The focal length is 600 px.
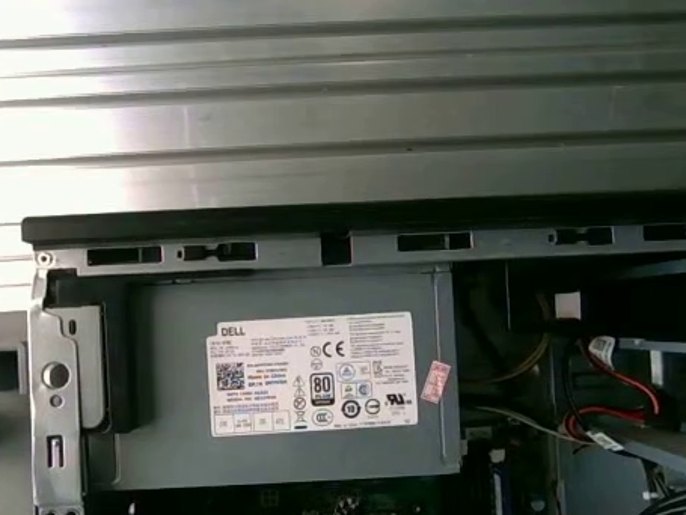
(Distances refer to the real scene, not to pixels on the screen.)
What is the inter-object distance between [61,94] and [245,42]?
122mm

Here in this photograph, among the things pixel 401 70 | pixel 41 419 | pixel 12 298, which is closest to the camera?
pixel 41 419

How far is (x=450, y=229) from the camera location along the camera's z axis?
22.0 cm

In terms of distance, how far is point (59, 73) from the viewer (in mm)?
376

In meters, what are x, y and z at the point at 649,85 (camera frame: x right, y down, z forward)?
(0.199, -0.112, 0.415)

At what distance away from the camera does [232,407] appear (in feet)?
0.70

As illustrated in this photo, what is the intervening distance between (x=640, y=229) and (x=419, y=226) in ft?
0.27

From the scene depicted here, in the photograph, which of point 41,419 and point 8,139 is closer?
point 41,419

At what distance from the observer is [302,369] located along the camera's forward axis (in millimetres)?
219

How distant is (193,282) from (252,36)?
230 mm

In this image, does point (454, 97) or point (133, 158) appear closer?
point (133, 158)

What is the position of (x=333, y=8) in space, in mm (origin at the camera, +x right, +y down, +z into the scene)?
(-7, -161, 398)

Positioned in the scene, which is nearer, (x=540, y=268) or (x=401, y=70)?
(x=540, y=268)

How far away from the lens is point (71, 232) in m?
0.20

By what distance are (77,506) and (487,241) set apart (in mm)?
173

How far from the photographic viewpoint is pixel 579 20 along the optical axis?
1.361ft

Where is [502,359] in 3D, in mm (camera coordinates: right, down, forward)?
(99, 64, 377)

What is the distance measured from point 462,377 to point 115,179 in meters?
0.25

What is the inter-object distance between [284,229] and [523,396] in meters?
0.23

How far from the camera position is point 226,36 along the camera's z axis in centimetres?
38.9

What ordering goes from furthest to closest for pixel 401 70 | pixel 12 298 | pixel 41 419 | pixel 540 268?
pixel 401 70, pixel 12 298, pixel 540 268, pixel 41 419

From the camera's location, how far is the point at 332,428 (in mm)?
217

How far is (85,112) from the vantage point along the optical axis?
37.5cm
